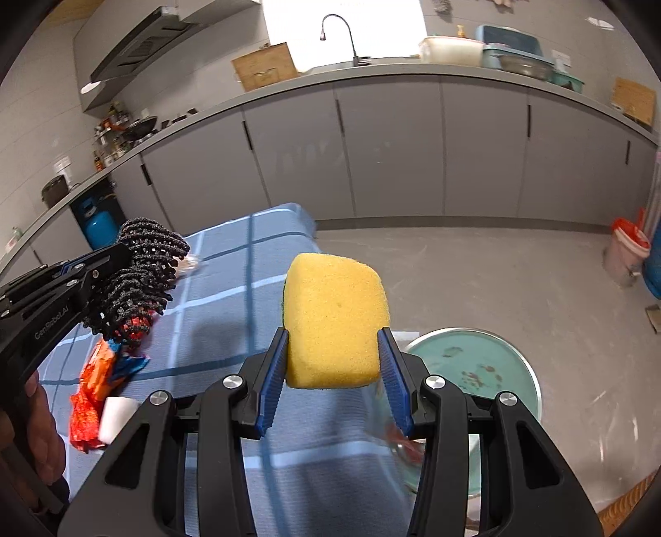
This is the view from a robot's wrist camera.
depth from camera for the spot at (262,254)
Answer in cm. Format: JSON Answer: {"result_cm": 36.5}
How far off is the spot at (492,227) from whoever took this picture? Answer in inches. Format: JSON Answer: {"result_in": 43.3}
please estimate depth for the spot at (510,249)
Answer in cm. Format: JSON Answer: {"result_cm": 98.1}
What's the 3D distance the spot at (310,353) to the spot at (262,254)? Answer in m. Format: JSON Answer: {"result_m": 0.280}
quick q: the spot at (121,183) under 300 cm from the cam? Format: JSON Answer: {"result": true}
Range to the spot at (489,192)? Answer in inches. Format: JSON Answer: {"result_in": 38.7}
